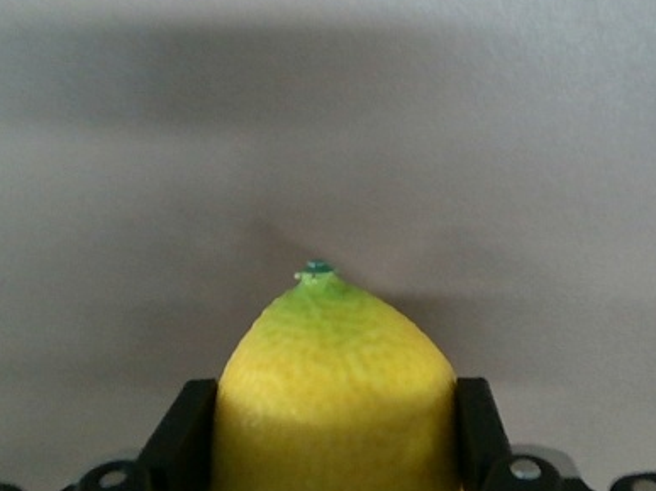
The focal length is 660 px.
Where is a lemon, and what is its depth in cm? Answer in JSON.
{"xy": [333, 452], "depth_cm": 12.6}
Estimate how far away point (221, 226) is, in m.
0.199
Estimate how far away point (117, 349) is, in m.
0.208
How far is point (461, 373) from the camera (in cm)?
20.6
